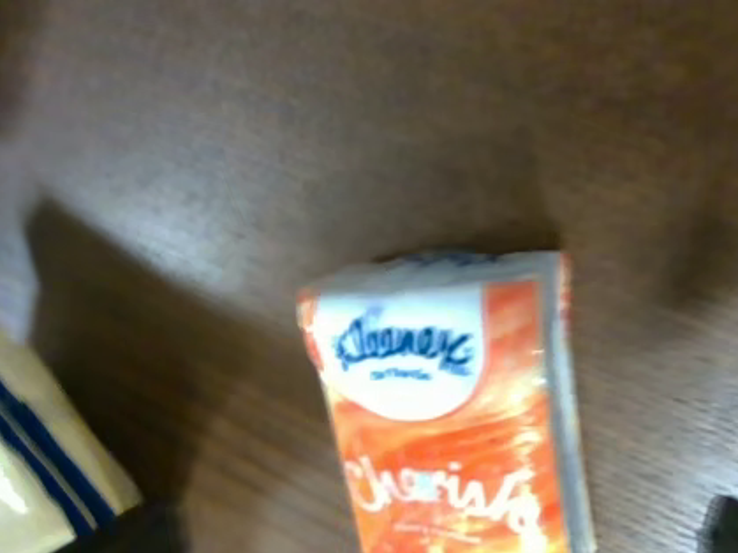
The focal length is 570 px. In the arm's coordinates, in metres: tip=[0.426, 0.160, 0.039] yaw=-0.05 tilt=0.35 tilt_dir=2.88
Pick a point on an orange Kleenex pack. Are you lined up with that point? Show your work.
Orange Kleenex pack: at (457, 432)
Where the gripper would land: (468, 473)
Offset right in the image ≈ -0.002 m
Offset up in the image ≈ 0.009 m
Image right, in the arm's axes = (cos(yaw), sin(yaw)) = (cos(-0.05), sin(-0.05)) = (0.999, -0.050)
Image up, in the arm's axes = (-sin(yaw), cos(yaw)) = (0.050, 0.999)
Move = offset right × image right + offset up × image up = -0.002 × (0.999, -0.050) + 0.009 × (0.050, 0.999) = (-0.002, 0.009) m
Target = tip + move = (0.426, 0.160) + (-0.002, 0.009) = (0.424, 0.169) m
Length of the move = √((-0.002)² + 0.009²) = 0.009 m
Lined up (within 0.02 m)? 0.009 < 0.02, so yes
